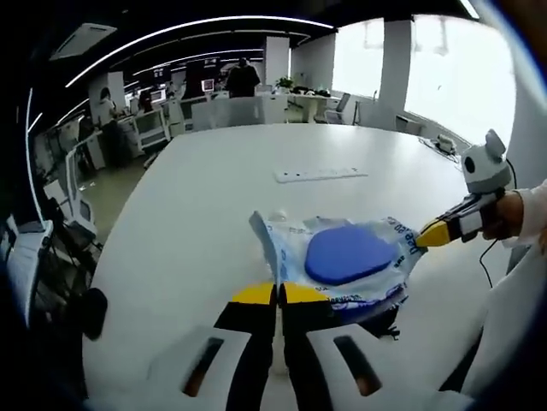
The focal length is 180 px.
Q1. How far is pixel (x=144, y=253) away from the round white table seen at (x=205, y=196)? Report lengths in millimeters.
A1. 199 mm

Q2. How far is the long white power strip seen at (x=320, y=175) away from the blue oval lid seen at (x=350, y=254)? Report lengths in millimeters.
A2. 355 mm

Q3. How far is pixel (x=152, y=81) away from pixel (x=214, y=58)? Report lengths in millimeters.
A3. 1207 mm

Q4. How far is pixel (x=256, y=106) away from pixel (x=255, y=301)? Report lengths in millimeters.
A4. 1088 mm

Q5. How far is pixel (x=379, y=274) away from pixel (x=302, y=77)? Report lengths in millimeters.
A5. 6391 mm

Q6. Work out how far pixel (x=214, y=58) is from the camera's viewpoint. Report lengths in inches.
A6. 88.2 in

